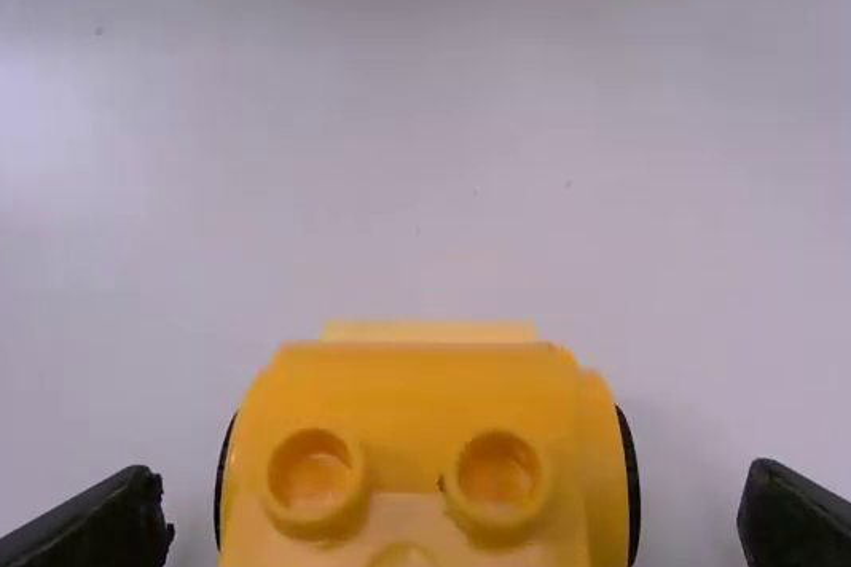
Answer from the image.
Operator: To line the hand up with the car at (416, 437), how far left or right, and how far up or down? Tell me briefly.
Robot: Shift it 0.4 centimetres to the left and 2.7 centimetres up.
